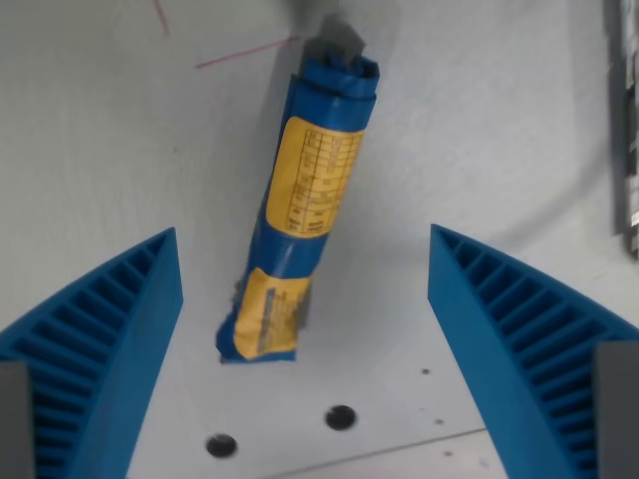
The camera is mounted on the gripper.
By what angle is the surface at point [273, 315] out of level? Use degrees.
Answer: 8 deg
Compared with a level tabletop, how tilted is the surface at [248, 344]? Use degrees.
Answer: 20 deg
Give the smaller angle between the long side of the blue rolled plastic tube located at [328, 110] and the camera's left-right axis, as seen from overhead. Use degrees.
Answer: 75 deg
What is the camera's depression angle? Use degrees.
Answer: 63 deg
